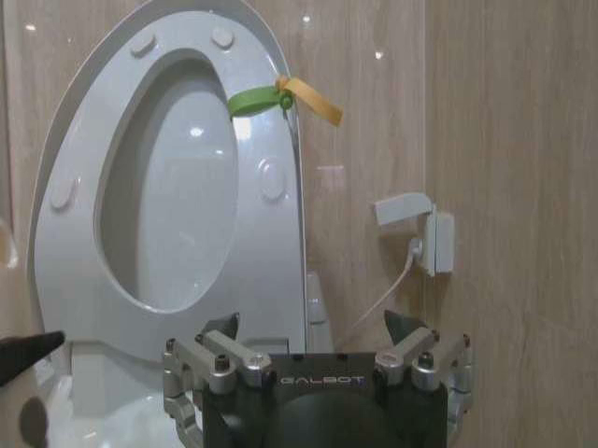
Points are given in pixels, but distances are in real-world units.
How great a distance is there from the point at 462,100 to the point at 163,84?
0.542m

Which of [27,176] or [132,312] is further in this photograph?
[27,176]

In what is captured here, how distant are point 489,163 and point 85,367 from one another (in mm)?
673

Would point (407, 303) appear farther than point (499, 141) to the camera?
Yes

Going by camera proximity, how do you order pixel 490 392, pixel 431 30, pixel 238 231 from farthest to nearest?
1. pixel 431 30
2. pixel 490 392
3. pixel 238 231

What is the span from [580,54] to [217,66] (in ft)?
1.495

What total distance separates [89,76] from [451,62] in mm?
661

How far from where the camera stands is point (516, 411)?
0.437 meters

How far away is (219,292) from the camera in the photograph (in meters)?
0.409

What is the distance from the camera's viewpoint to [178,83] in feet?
1.672

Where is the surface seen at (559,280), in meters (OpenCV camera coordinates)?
(0.306, 0.048, 0.359)

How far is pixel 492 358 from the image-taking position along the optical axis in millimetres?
497

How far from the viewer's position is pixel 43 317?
1.423 feet

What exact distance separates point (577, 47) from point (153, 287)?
60.0 cm

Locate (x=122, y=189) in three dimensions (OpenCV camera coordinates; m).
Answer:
(-0.276, -0.042, 0.469)

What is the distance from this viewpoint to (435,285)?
71.4 cm

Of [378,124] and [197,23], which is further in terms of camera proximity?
[378,124]

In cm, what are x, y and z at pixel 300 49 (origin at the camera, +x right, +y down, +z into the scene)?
(-0.3, -33.6, 76.9)

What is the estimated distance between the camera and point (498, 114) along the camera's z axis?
0.471 metres

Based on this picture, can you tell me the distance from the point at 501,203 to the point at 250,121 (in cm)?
39.2

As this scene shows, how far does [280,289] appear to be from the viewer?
40.6 cm

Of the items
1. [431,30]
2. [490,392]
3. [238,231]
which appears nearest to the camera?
[238,231]

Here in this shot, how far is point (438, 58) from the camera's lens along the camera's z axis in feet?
2.239
